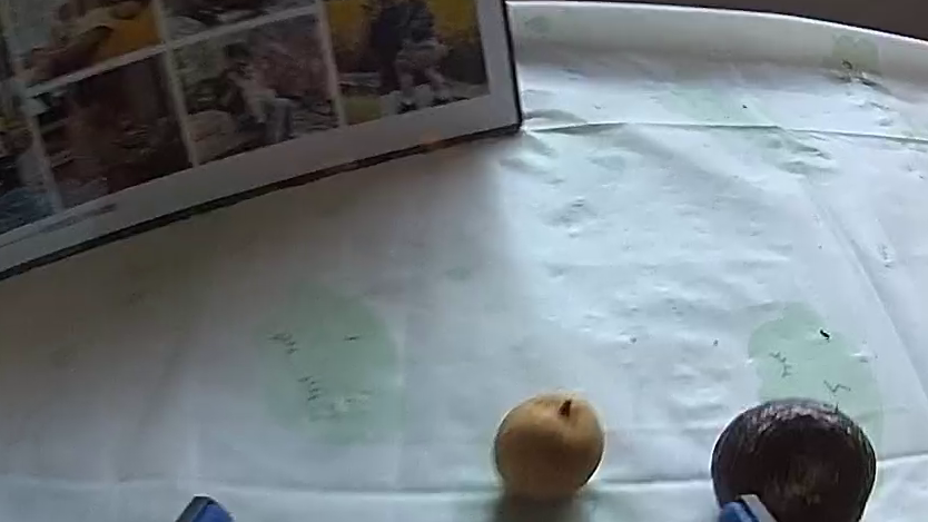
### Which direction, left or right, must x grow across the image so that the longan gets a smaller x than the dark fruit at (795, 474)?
right

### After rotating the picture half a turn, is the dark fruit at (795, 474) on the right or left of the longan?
left

